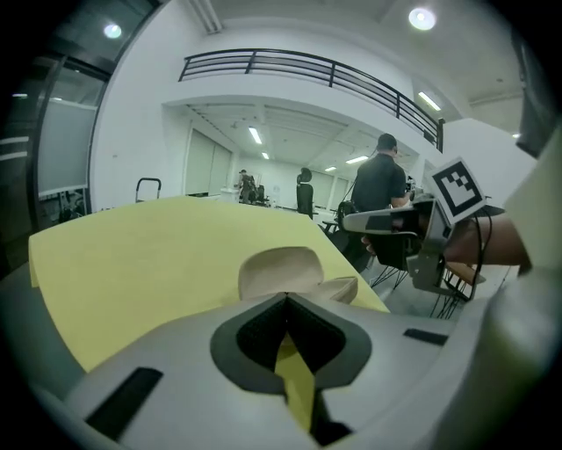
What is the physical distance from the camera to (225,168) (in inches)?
217.83

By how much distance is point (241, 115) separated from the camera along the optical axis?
268.8 centimetres

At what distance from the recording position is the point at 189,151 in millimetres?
3020

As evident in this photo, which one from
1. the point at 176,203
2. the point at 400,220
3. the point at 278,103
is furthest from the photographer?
the point at 278,103

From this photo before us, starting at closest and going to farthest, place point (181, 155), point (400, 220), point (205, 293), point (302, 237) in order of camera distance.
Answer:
point (400, 220) → point (205, 293) → point (302, 237) → point (181, 155)

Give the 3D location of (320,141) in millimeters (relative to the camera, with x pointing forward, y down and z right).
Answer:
(3400, -2486, 1099)

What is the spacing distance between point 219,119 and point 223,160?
7.829 ft

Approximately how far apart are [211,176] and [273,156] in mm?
2644

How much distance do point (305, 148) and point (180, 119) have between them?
152.57 inches

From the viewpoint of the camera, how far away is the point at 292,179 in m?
5.506

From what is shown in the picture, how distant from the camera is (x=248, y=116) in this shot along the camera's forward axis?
8.890 ft

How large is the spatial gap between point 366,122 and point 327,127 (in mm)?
1153

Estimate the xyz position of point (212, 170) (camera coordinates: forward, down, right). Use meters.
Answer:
(4.604, -2.200, -2.743)

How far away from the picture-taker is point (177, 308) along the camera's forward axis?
0.453 ft

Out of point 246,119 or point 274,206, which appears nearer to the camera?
point 246,119

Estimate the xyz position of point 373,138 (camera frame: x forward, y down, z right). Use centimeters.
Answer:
(237.2, -202.6, 208.0)

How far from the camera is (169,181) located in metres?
2.556

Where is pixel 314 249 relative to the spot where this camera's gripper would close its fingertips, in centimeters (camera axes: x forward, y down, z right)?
(32.8, 2.4, 9.9)

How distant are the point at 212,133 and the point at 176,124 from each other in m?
1.667

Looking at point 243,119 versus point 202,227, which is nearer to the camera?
point 202,227

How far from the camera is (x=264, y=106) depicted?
2196 mm

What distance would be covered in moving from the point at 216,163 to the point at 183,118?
96.91 inches

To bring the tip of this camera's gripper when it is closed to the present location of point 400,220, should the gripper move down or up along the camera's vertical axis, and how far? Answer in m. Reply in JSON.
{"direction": "up", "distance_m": 0.061}

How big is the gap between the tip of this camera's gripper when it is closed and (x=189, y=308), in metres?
0.156

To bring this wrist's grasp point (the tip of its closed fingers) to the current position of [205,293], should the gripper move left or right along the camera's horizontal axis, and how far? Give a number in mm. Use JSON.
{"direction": "left", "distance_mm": 131}

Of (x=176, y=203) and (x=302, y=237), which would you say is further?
(x=176, y=203)

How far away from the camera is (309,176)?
1.503 meters
